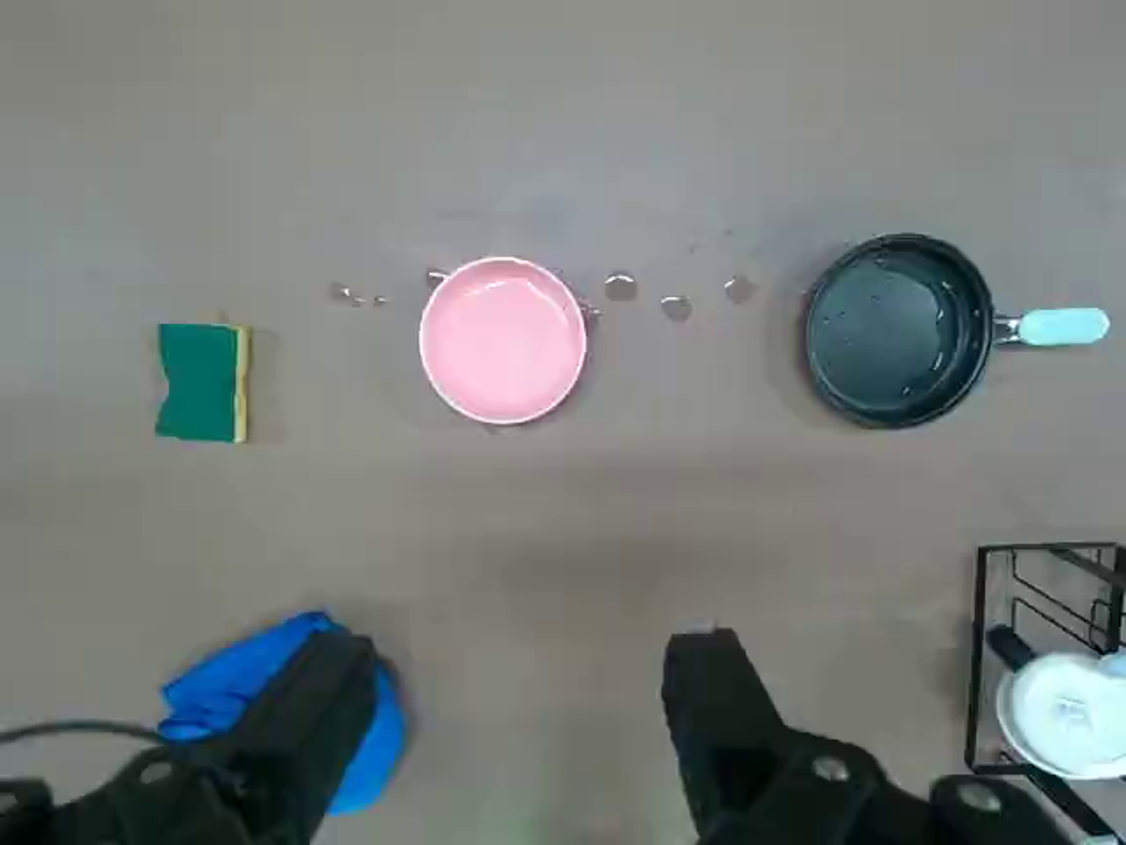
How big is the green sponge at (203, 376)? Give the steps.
Actual size ≈ 10.2 cm
Opposite edges: (202, 438), (204, 324)
Size in pixels = √((204 - 202)² + (438 - 324)²) = 114 px
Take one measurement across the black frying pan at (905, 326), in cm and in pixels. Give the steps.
Actual size ≈ 14.2 cm
Opposite edges: (905, 234), (975, 381)
Size in pixels = √((975 - 905)² + (381 - 234)²) = 163 px
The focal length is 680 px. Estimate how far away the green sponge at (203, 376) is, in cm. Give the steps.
Distance from the camera = focal length · actual size / size in pixels = 680 · 10.2 / 114 = 60.8 cm
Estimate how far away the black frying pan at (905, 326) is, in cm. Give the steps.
Distance from the camera = focal length · actual size / size in pixels = 680 · 14.2 / 163 = 59.2 cm
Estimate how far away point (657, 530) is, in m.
0.632
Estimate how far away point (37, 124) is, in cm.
58.4
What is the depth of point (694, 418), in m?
0.615
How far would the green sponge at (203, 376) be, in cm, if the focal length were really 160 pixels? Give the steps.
Distance from the camera = focal length · actual size / size in pixels = 160 · 10.2 / 114 = 14.3 cm
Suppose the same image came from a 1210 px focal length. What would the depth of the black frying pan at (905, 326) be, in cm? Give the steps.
Distance from the camera = focal length · actual size / size in pixels = 1210 · 14.2 / 163 = 105.4 cm
